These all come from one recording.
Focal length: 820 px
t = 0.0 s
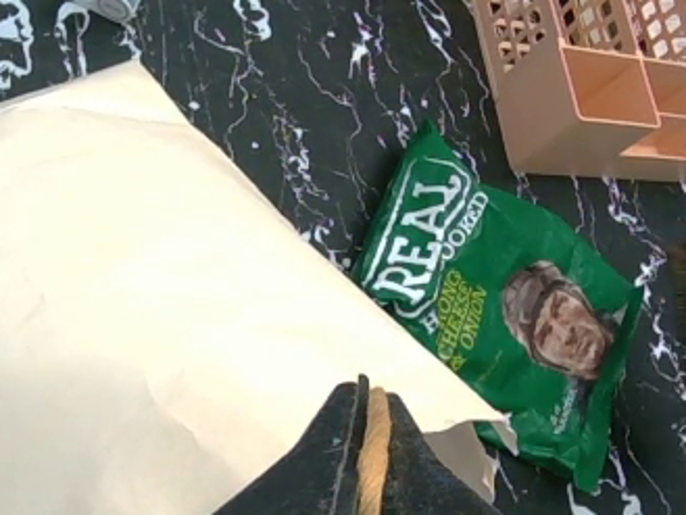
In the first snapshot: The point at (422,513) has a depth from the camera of 8.6 cm.
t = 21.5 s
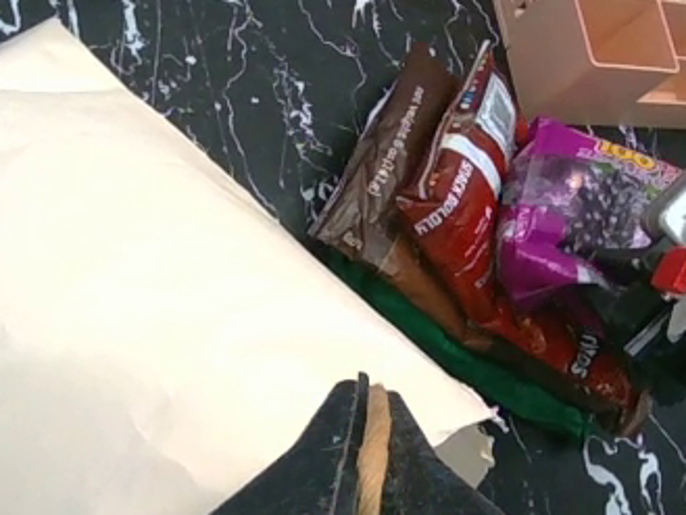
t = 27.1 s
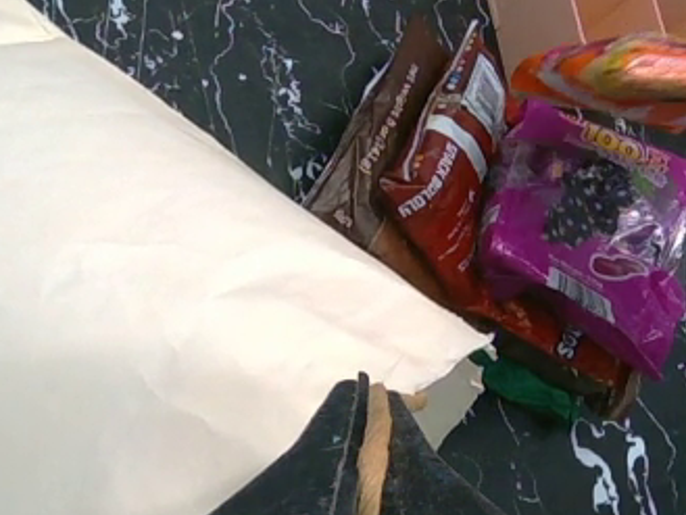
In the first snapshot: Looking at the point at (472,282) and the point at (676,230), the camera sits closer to the point at (472,282).
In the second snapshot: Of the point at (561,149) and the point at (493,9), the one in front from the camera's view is the point at (561,149).
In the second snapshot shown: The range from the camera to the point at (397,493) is 9.2 cm.
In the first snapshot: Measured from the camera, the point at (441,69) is 67.9 cm away.
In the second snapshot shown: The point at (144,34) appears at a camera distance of 54.5 cm.
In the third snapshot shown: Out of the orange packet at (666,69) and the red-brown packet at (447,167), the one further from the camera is the red-brown packet.
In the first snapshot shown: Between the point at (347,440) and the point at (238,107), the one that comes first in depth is the point at (347,440).
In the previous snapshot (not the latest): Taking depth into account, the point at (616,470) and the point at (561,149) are 23.4 cm apart.
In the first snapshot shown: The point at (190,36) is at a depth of 59.1 cm.
